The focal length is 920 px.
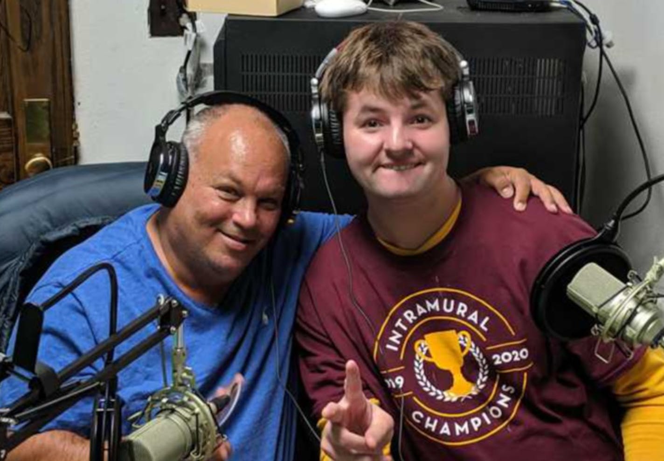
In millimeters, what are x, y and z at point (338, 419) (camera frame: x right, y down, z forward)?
(8, 232, 1123)

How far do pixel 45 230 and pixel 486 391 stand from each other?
0.80 metres

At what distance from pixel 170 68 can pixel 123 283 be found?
0.91 metres

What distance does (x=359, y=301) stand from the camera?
146 centimetres

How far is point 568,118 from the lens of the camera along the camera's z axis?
5.18ft

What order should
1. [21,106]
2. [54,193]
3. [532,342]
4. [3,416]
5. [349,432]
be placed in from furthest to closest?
[21,106] → [54,193] → [532,342] → [349,432] → [3,416]

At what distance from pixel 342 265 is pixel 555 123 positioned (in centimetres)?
45

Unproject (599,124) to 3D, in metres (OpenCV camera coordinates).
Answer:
(0.58, -0.23, 1.98)

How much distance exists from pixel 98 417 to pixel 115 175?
0.90m

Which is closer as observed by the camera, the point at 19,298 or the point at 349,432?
the point at 349,432

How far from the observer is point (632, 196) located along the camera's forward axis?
1.17 meters

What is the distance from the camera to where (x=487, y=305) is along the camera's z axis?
140 cm

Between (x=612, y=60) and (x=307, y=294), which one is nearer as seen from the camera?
(x=307, y=294)

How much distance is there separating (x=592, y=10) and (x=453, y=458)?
43.5 inches

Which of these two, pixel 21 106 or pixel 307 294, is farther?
pixel 21 106

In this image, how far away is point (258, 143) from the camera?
4.66ft

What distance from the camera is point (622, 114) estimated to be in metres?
1.83

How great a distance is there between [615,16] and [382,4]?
19.7 inches

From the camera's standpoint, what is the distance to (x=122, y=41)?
2156 millimetres

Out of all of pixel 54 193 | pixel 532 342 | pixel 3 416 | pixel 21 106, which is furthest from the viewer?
pixel 21 106

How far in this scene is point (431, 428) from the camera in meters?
1.41

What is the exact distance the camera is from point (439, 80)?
4.46 feet

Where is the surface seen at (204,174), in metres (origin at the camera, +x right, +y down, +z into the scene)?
(-0.20, -0.09, 1.40)
